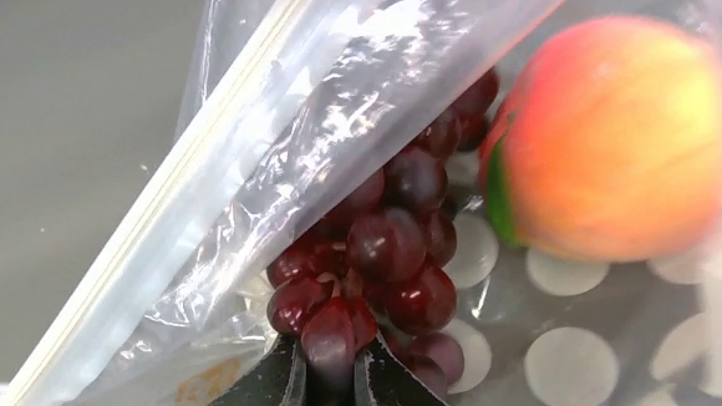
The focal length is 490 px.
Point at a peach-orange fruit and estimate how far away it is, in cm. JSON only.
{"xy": [621, 137], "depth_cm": 13.1}
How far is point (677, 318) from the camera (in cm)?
18.0
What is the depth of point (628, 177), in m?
0.13
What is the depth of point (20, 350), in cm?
20.0
